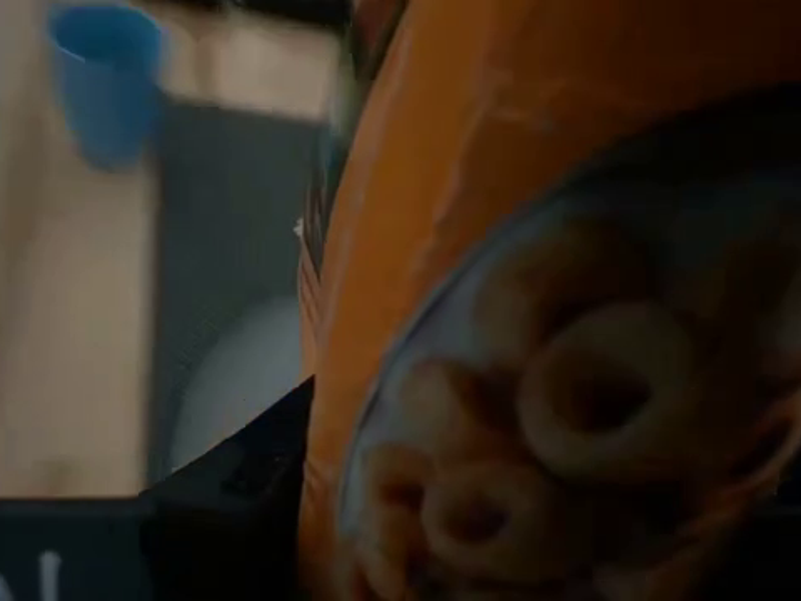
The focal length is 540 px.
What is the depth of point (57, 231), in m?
0.382
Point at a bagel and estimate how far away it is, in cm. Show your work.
Pixel: (584, 267)
Endpoints: (477, 331), (635, 240)
Size in pixels = sqrt((635 - 477)**2 + (331 - 240)**2) = 182 px
Physical size ~ 1.6 cm
Distance = focal length * physical size / size in pixels = 540 * 1.6 / 182 = 4.7 cm
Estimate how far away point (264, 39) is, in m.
0.603
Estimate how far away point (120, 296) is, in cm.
37.3
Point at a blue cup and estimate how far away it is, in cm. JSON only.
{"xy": [105, 35], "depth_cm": 39.4}
